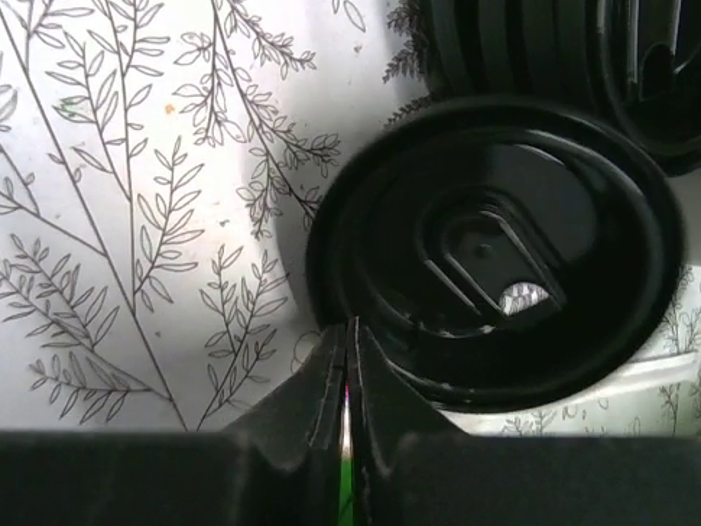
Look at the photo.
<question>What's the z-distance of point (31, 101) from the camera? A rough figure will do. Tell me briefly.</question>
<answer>Close to 12 cm.</answer>
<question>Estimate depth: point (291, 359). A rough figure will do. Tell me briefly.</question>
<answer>16 cm, roughly.</answer>
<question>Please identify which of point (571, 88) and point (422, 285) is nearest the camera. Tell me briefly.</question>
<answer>It looks like point (571, 88) is nearer.</answer>
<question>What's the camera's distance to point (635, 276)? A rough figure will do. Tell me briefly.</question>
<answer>Maybe 15 cm.</answer>
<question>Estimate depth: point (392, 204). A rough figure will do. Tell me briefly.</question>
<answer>Close to 14 cm.</answer>
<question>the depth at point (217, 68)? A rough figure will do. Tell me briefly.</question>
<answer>Close to 14 cm.</answer>
